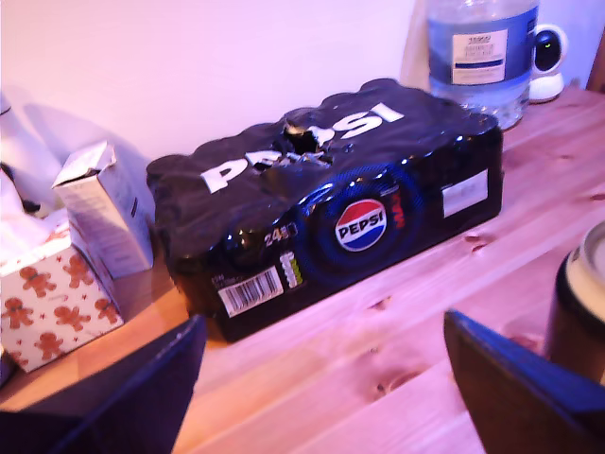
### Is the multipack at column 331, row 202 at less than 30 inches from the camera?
Yes.

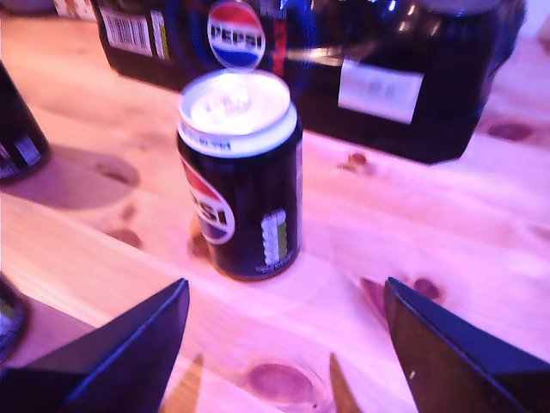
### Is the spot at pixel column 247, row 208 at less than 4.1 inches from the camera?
No.

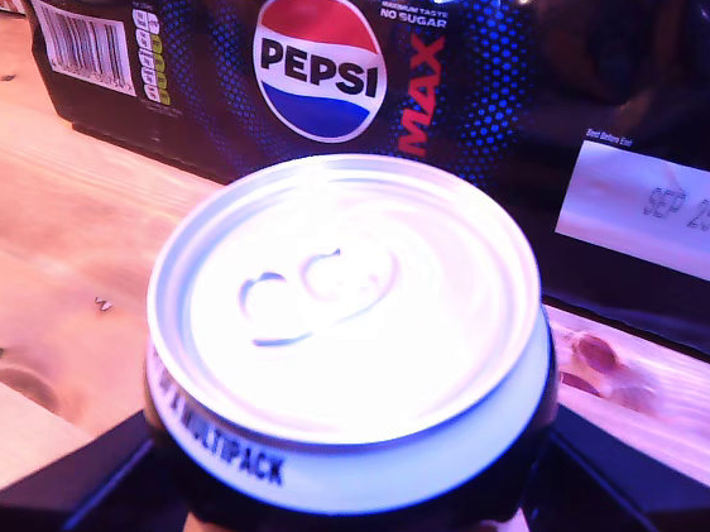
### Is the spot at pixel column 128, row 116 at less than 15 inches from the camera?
Yes.

